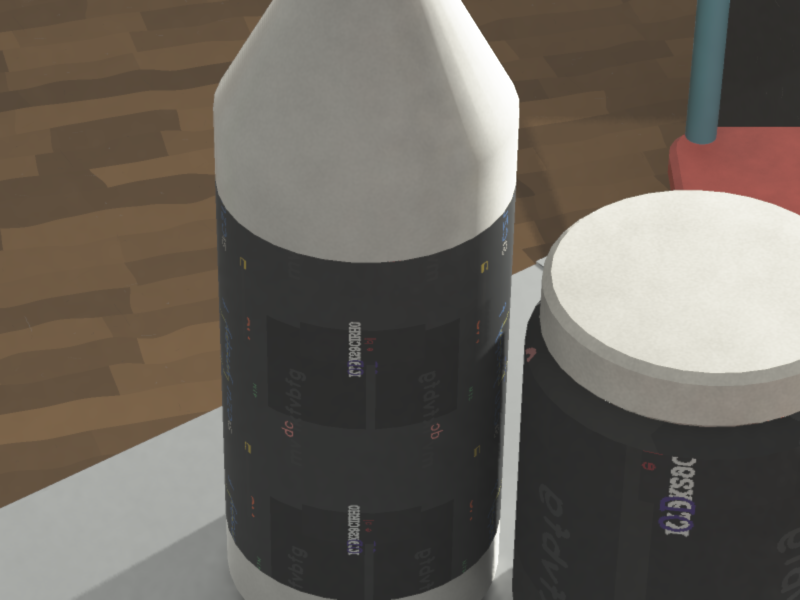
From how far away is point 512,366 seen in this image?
2.494 feet

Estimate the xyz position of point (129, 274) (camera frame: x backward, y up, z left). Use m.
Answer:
(-3.060, 0.028, 0.299)

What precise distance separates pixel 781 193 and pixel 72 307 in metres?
0.929

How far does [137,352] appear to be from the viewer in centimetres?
294.8

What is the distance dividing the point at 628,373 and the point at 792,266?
53 mm

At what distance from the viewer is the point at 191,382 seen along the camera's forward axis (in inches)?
114.51

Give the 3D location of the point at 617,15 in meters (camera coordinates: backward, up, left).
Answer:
(-3.519, 0.362, -0.277)

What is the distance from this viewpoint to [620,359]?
59.8 cm

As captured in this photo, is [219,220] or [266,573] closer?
[219,220]

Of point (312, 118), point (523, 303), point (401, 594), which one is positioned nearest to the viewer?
point (312, 118)

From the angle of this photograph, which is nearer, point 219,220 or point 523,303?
point 219,220

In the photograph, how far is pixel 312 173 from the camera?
59.2cm

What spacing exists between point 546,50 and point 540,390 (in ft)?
9.354

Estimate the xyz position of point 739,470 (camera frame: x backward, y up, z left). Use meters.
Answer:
(-0.604, -0.037, -0.074)

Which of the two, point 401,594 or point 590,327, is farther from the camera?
point 401,594

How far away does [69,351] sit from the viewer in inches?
116.06

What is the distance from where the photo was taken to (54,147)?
3260 mm

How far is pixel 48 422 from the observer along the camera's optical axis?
9.358ft

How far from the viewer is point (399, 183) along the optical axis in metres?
0.591

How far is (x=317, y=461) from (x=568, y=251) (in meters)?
0.076

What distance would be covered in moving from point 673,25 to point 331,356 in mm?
2927

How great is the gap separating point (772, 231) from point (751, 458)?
0.061m

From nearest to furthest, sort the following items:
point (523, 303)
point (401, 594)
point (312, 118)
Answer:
point (312, 118) < point (401, 594) < point (523, 303)
